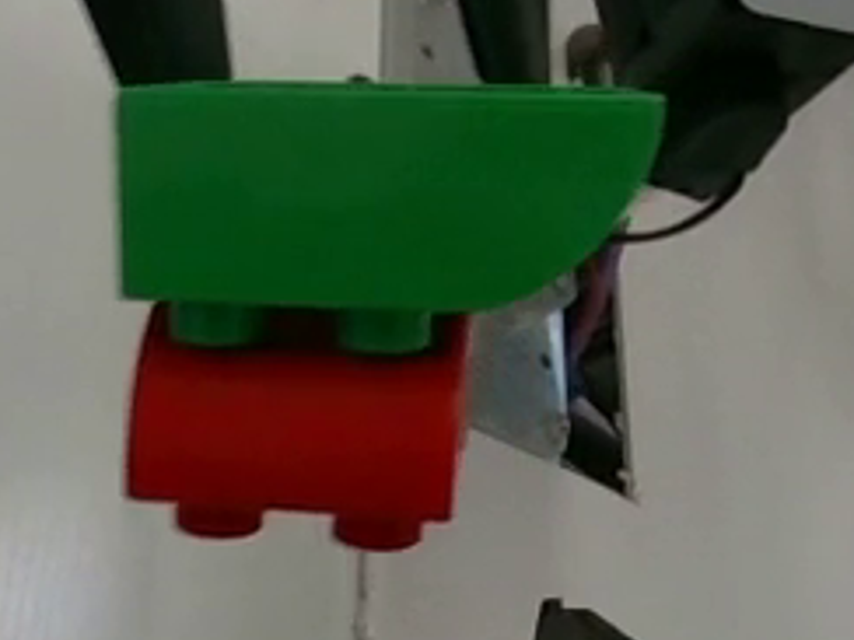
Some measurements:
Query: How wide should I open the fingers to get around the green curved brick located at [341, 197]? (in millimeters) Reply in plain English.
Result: The real-world width of the green curved brick located at [341, 197] is close to 20 millimeters.
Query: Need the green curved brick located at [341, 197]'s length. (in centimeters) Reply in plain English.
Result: At full length, the green curved brick located at [341, 197] measures close to 4.6 centimeters.
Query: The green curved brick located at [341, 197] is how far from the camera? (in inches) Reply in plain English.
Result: Seen from the camera, the green curved brick located at [341, 197] lies at a depth of 4.8 inches.
